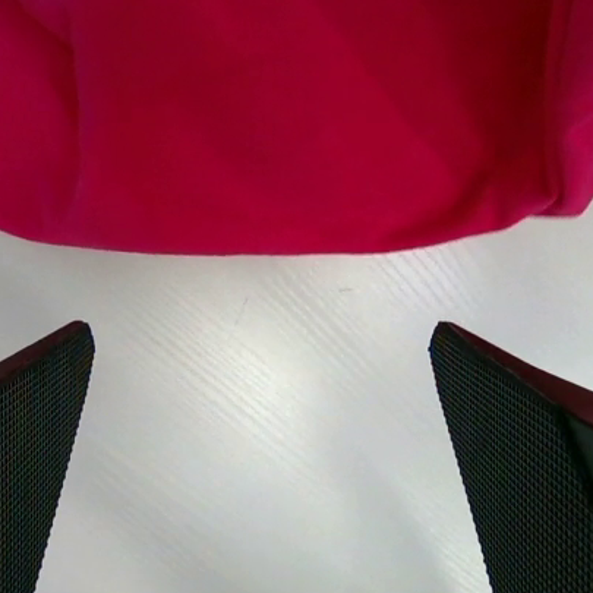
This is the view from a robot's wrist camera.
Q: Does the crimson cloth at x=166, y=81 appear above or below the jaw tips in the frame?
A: above
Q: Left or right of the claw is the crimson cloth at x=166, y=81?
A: left
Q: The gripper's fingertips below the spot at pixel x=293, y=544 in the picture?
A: no
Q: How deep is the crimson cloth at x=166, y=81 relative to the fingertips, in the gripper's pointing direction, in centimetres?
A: 14
